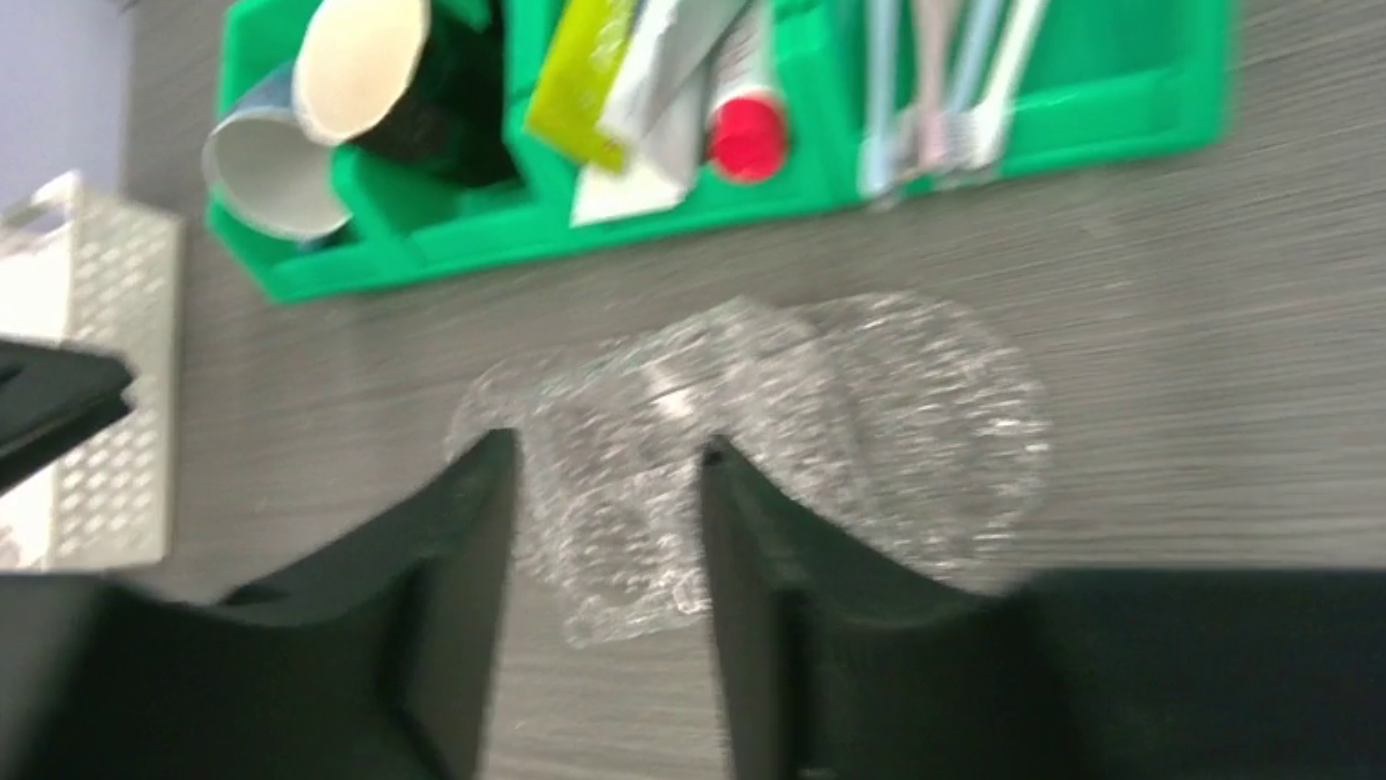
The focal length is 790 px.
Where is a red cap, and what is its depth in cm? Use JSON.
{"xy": [748, 137], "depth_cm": 28.4}
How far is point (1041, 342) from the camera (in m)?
0.288
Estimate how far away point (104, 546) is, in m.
0.525
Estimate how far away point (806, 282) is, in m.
0.337
